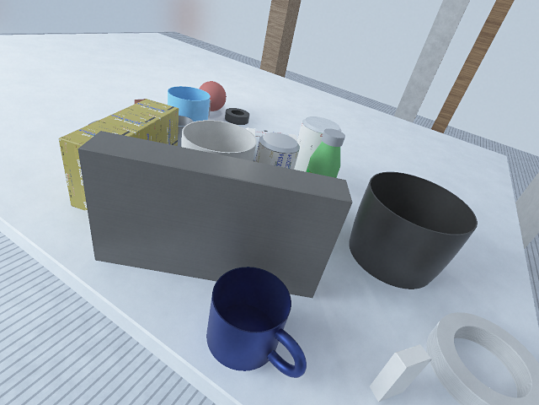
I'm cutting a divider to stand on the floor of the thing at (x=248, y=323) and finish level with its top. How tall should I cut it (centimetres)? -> 5.8
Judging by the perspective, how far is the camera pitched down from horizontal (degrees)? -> 34
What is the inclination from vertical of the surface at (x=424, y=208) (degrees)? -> 3
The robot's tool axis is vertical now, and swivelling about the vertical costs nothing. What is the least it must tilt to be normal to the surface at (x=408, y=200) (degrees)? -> 88
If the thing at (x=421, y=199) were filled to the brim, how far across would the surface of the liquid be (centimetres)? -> 13.6
